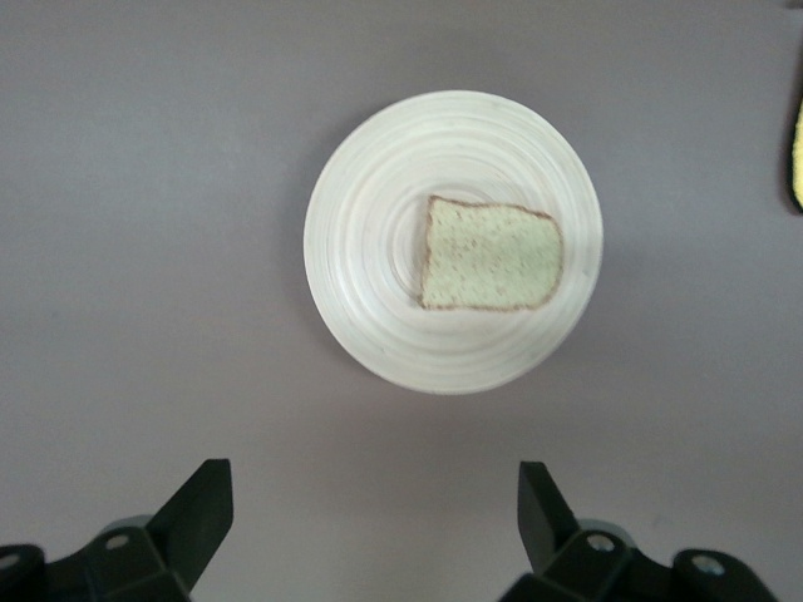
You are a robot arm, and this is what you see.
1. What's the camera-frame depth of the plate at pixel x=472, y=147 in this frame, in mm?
486 millimetres
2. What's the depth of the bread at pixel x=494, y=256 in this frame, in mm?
500 millimetres
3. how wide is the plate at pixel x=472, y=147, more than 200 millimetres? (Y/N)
Y
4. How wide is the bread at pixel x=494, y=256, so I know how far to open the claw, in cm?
14 centimetres
